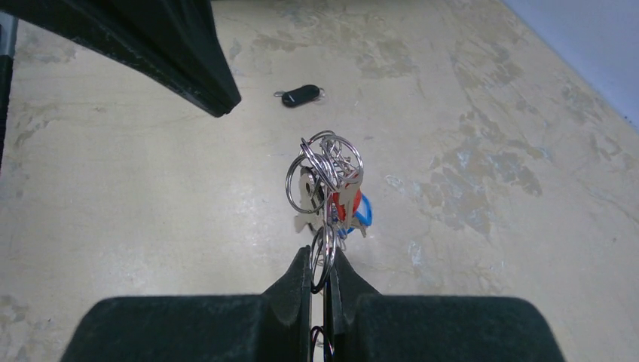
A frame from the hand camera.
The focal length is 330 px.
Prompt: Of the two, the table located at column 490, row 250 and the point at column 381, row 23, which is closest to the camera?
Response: table located at column 490, row 250

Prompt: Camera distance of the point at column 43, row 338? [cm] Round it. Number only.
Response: 25

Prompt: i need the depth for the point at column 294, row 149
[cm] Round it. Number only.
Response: 36

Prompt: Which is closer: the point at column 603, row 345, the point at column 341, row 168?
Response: point at column 341, row 168

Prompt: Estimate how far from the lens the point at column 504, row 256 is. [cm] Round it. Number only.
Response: 31

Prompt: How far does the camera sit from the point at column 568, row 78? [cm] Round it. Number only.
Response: 45

